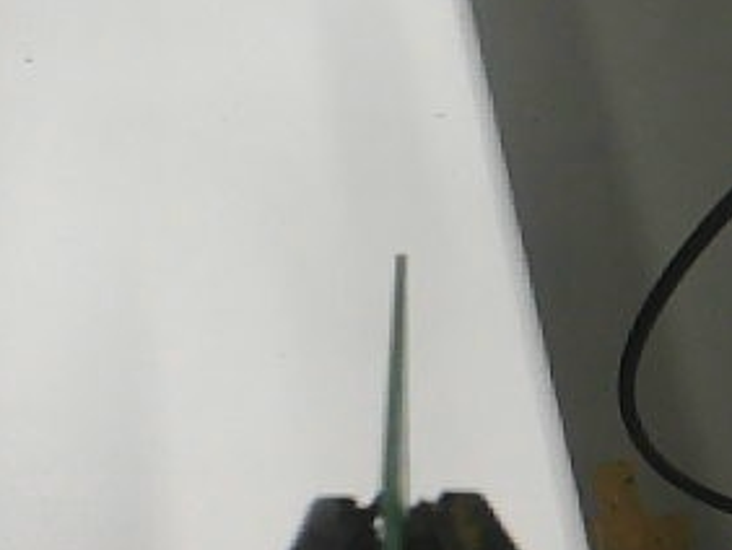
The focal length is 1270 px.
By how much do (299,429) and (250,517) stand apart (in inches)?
1.14

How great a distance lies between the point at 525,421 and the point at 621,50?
126.8 cm

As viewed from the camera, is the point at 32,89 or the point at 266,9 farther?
the point at 266,9

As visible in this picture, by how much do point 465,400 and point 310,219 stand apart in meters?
0.076

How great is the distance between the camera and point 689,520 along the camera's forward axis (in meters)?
1.229

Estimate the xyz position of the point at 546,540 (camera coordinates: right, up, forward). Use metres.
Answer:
(0.049, -0.072, 0.342)

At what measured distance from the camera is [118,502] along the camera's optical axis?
13.30 inches

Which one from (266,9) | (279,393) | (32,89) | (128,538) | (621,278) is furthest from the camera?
(621,278)

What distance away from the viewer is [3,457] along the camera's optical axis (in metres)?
0.342

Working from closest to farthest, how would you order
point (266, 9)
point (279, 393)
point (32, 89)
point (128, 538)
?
point (128, 538) → point (279, 393) → point (32, 89) → point (266, 9)

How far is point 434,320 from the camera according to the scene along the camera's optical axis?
37.5 centimetres

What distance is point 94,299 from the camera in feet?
1.213

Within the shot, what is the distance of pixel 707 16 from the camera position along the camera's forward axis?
1.598m

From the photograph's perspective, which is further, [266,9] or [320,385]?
[266,9]

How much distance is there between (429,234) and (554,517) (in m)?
0.096

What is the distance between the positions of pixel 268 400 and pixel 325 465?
0.99 inches

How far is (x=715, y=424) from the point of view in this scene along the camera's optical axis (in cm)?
130.6

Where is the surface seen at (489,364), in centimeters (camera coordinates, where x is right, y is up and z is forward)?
(3.6, -2.6, 36.9)

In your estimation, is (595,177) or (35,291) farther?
(595,177)

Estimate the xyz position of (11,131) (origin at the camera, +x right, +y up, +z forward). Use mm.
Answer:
(-110, 45, 399)

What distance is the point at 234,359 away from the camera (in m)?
0.363

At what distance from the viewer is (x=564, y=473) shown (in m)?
0.354
